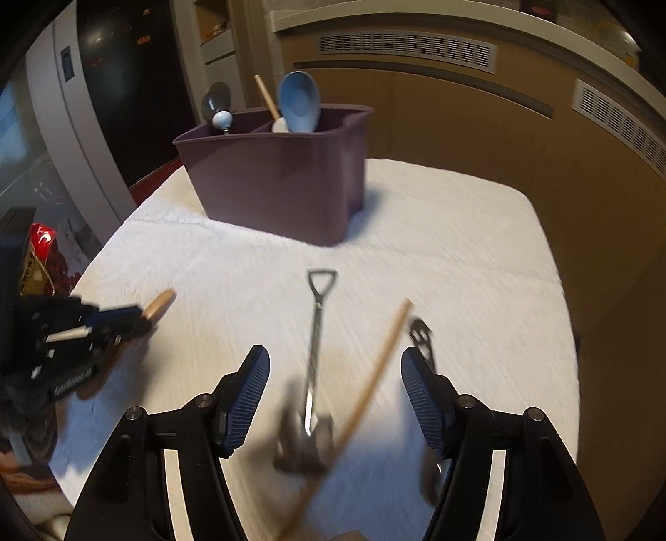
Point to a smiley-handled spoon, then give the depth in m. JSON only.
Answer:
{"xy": [420, 333], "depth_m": 0.171}

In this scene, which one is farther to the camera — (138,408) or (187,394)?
(187,394)

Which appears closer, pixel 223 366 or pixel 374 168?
pixel 223 366

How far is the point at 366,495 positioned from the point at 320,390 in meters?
0.075

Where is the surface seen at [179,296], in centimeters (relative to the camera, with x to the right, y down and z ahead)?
(-14.3, 1.3, 20.7)

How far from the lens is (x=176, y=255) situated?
0.790 ft

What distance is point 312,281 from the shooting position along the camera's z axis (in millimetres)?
206

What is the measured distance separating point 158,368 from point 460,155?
75.3cm

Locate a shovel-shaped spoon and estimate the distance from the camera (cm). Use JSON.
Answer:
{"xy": [316, 324], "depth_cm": 18.2}

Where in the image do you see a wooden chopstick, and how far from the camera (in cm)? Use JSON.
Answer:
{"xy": [382, 358], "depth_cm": 16.3}

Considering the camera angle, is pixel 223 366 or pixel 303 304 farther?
pixel 303 304

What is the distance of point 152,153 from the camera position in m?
1.625

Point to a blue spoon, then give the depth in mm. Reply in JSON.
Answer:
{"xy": [297, 102], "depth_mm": 186}

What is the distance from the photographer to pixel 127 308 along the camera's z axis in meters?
0.172

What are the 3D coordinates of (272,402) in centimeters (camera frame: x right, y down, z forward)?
(-4.0, 7.7, 14.9)

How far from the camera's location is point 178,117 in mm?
1594

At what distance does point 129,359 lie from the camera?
16.7 centimetres

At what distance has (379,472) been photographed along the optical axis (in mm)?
118

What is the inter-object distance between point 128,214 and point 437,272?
1.035 m

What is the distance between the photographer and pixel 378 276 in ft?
0.671

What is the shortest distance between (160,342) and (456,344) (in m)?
0.235
